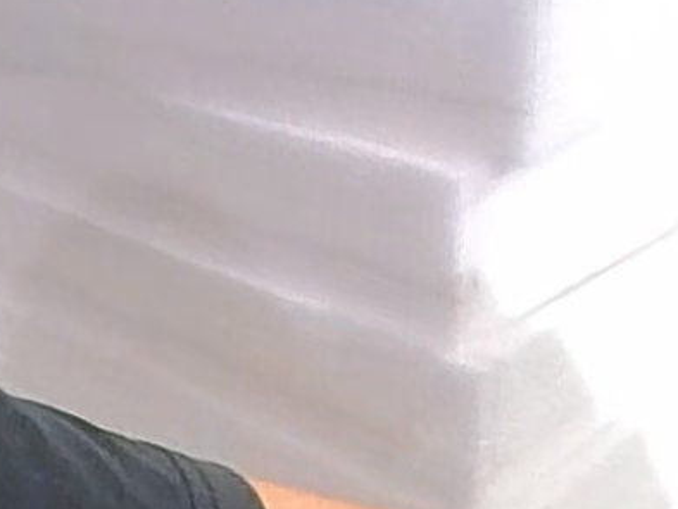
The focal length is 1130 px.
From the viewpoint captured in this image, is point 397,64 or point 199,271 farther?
point 199,271

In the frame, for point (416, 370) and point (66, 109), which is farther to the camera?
point (66, 109)

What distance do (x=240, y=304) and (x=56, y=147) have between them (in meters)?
0.205

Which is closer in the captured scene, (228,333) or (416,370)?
(416,370)

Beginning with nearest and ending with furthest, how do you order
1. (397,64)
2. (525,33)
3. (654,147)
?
(525,33), (397,64), (654,147)

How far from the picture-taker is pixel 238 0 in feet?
2.173

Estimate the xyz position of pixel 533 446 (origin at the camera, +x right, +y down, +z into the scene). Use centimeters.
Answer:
(11.4, 11.2, 66.8)

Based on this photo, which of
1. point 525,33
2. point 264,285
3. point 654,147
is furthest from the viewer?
point 654,147

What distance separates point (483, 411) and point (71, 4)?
0.382 m

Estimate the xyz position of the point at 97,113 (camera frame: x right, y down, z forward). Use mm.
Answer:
(-169, -99, 786)

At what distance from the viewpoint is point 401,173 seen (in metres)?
0.618

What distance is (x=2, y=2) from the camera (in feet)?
2.603

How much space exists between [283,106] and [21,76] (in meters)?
0.254

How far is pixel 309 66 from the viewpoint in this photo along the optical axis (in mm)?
648

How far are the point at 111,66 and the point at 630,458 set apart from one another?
1.396 feet

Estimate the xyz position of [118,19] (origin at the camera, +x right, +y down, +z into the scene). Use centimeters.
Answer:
(-14.4, -15.3, 72.8)

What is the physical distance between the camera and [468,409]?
2.116ft

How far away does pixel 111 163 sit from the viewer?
2.621 feet

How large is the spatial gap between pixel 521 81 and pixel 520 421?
204 mm

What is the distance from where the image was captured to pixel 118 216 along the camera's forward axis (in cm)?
81.2

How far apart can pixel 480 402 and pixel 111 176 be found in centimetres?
32.5

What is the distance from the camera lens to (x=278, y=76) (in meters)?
0.667

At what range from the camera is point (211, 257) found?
73.8 cm
